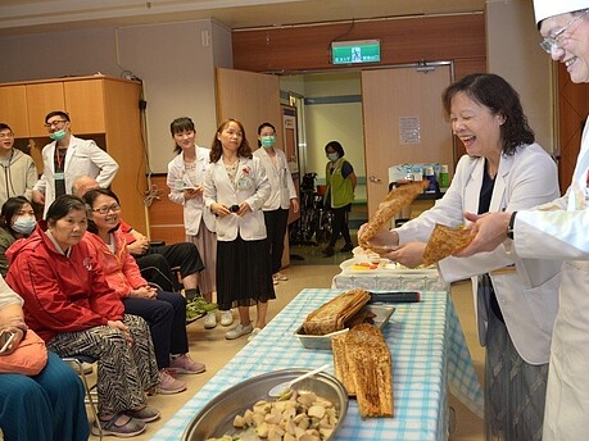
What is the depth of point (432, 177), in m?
5.54
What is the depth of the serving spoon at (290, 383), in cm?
127.1
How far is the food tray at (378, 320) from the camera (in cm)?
157.1
